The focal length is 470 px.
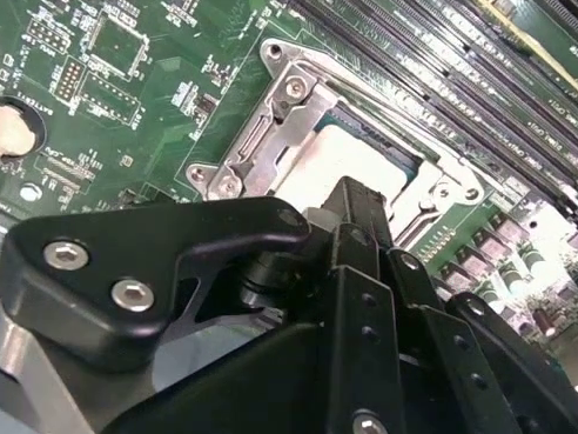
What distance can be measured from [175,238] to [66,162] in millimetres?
126

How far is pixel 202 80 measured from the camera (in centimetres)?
17.2

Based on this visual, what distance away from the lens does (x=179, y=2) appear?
0.524ft

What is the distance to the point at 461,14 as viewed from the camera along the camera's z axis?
152 millimetres

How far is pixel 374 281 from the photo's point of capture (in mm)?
99

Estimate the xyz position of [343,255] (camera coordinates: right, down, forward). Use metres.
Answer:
(0.013, 0.009, 0.109)

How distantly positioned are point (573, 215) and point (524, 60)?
2.46 inches

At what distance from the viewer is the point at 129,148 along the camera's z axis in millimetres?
186

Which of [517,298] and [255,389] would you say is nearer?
[255,389]

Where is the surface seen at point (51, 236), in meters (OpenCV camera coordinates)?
(-0.038, 0.003, 0.076)

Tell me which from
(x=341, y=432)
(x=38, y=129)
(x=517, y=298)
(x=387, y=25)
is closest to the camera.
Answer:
(x=341, y=432)

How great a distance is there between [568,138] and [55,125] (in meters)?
0.195

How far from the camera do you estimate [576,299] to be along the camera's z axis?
8.22 inches

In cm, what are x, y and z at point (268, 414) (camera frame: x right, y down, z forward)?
(-0.3, 2.9, 6.7)

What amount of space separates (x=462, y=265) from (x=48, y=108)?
176mm

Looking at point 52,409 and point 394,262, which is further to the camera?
point 394,262

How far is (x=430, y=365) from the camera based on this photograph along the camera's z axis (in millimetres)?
86

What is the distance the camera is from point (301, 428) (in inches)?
2.60

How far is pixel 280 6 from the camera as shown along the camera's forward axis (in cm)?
15.8

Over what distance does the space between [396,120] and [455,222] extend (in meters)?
0.054

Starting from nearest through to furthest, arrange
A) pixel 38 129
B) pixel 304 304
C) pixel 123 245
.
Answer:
1. pixel 123 245
2. pixel 304 304
3. pixel 38 129

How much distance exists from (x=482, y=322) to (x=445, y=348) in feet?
0.088

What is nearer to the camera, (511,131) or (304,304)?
(304,304)
